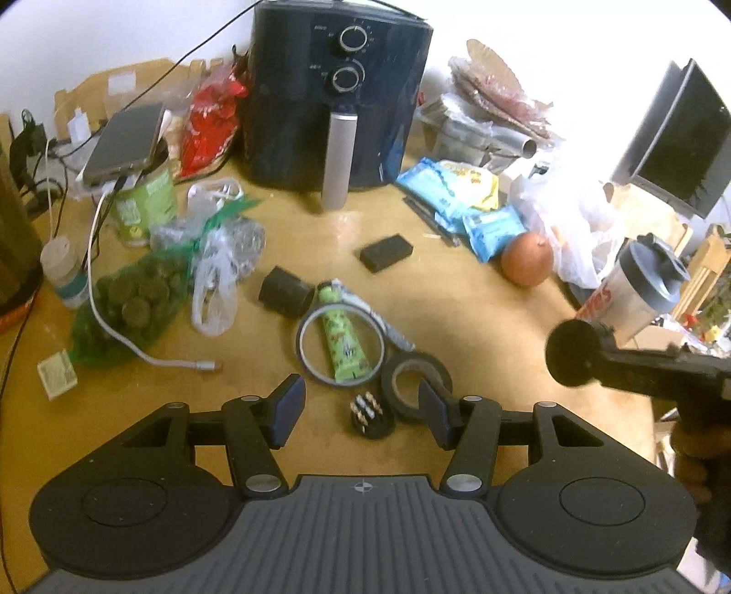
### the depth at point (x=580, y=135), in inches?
Approximately 31.9 inches.

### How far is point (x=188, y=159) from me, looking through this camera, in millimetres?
Approximately 466 millimetres.

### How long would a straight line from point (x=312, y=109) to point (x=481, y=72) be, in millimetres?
Approximately 285 millimetres.

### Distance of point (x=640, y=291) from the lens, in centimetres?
Approximately 26.4 centimetres.

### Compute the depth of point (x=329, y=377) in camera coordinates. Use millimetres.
Approximately 323 millimetres.

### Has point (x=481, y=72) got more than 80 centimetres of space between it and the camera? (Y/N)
N.

